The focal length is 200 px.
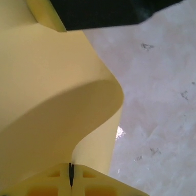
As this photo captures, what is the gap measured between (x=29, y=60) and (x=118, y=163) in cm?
9.4

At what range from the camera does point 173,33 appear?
0.179 m

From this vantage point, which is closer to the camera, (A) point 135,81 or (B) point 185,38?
(A) point 135,81

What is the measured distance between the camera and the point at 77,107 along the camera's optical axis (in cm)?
13.1

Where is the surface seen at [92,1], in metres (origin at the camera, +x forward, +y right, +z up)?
(0.070, -0.002, 0.033)

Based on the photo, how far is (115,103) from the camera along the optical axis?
0.146 meters

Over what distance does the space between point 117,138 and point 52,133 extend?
0.159 ft

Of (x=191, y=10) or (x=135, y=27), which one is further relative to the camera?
(x=191, y=10)

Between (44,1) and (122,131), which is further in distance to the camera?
(122,131)

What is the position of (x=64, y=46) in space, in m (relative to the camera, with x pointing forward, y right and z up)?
(0.128, -0.021, 0.033)

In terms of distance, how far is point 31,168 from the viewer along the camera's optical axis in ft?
0.375

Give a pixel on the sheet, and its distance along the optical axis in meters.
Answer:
[12,79], 0.111 meters

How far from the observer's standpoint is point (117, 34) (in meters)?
0.150

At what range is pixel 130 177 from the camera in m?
0.152

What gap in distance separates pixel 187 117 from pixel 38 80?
0.435ft

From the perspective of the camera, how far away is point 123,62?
0.152 m

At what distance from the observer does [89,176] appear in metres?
0.080

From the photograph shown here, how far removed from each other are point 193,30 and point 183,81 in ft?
0.160
